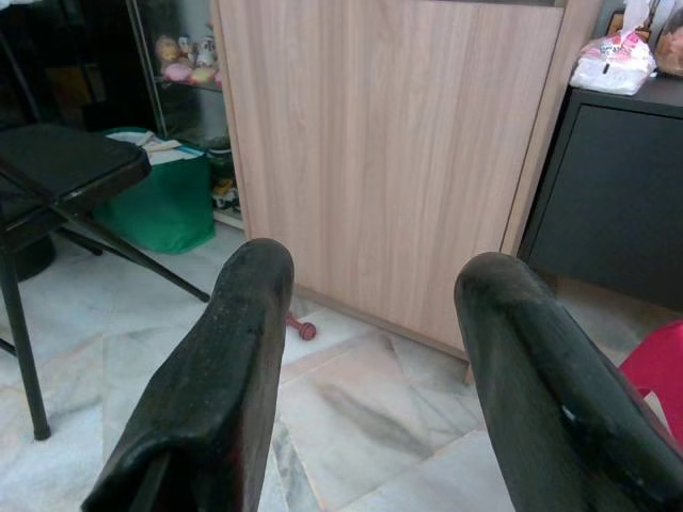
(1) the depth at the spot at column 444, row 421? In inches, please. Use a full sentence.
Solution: The spot at column 444, row 421 has a depth from the camera of 32.2 inches.
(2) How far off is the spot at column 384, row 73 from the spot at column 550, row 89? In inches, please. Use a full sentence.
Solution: The distance from the spot at column 550, row 89 to the spot at column 384, row 73 is 8.9 inches.
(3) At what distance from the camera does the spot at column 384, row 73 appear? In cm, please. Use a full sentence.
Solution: The range from the camera to the spot at column 384, row 73 is 63.2 centimeters.
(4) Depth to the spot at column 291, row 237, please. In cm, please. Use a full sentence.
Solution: Along the camera's viewing axis, the spot at column 291, row 237 is 92.2 centimeters out.
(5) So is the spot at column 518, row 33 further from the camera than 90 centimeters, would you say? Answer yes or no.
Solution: no
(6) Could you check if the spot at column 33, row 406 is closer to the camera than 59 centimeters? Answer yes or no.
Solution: no
